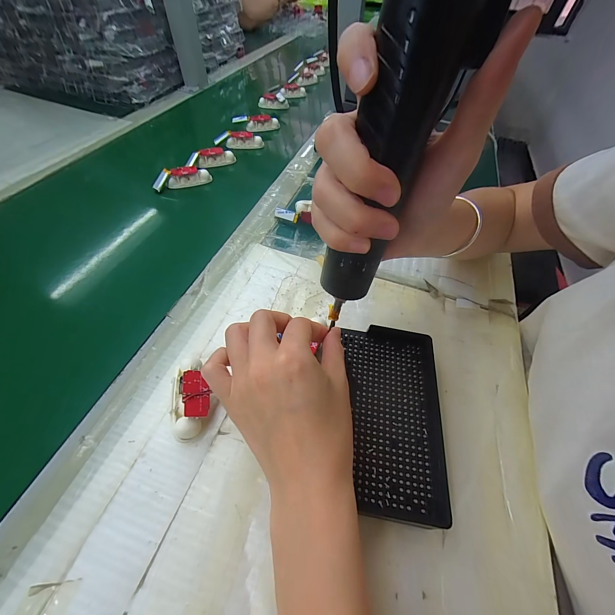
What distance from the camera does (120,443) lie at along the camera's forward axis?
0.668 ft

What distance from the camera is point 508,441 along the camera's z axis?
0.227 m

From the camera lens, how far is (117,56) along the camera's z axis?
50.7 cm

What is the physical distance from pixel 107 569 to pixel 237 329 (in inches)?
6.30

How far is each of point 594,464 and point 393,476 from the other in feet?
0.383

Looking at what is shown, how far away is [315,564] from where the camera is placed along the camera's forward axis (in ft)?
0.428

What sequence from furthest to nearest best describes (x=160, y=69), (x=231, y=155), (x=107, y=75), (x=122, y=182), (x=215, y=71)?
(x=215, y=71) > (x=122, y=182) > (x=160, y=69) > (x=107, y=75) > (x=231, y=155)

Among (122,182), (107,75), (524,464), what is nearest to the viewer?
(524,464)

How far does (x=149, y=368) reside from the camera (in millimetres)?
240

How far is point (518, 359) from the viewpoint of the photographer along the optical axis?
0.891 ft

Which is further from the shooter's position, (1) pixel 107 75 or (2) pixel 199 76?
(2) pixel 199 76

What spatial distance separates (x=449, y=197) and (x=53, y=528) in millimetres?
304

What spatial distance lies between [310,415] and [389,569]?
0.119 metres

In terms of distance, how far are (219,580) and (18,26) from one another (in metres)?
0.911

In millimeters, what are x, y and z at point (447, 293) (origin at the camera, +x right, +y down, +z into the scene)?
(157, -16, 310)

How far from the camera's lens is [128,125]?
52.7 cm

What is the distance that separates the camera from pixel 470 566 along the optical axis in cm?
17.5

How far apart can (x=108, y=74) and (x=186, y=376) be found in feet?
2.172

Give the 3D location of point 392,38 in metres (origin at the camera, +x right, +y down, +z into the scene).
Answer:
(0.031, -0.099, 0.102)

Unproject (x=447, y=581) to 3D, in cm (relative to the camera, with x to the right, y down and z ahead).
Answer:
(8.6, 17.0, 17.2)

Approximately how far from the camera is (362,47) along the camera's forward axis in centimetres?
10.8

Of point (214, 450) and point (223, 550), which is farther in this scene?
point (214, 450)

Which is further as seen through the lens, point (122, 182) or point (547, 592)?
point (122, 182)
